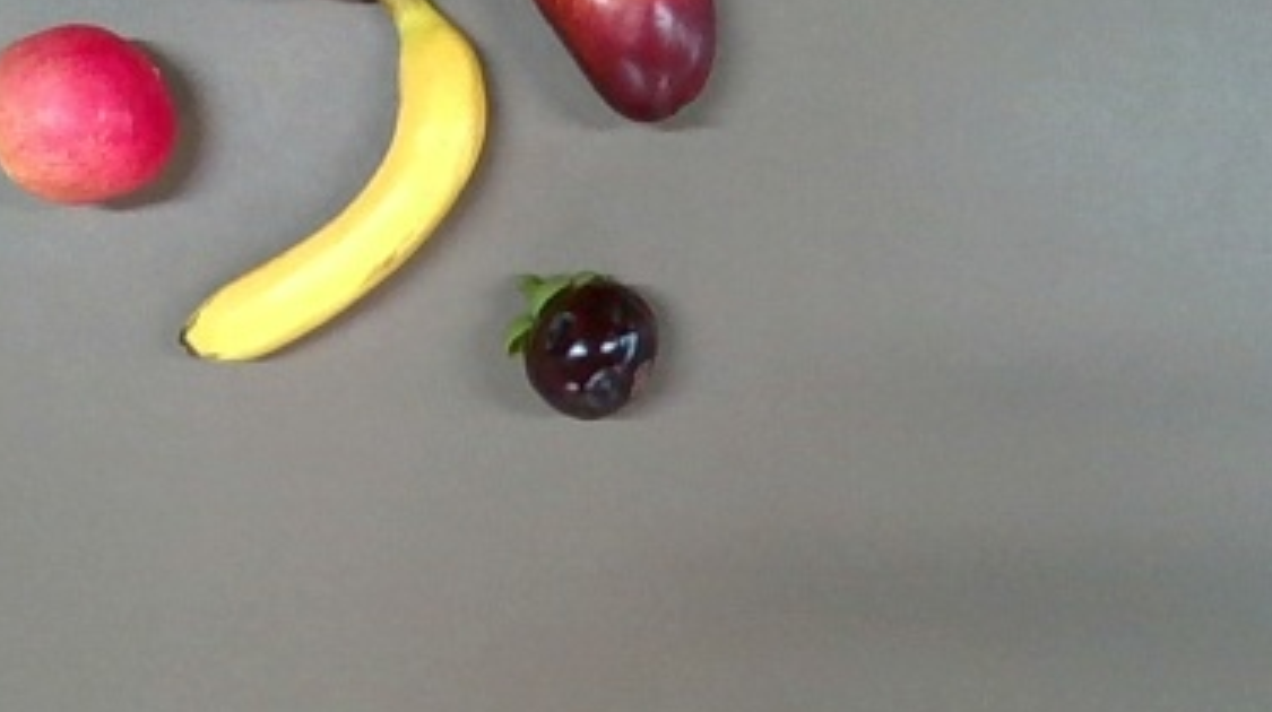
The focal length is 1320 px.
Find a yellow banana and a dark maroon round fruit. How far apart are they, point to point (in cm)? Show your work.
Yellow banana: pixel (303, 286), depth ≈ 57.2 cm
Dark maroon round fruit: pixel (585, 347), depth ≈ 55.6 cm
Gap across the image ≈ 12.5 cm
Depth gap = 57.2 − 55.6 = 1.6 cm
Distance = √(gap across the image² + depth gap²) = √(12.5² + 1.6²) = 12.6 cm
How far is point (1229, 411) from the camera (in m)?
0.597
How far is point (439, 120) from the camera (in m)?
0.558
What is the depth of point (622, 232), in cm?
59.9
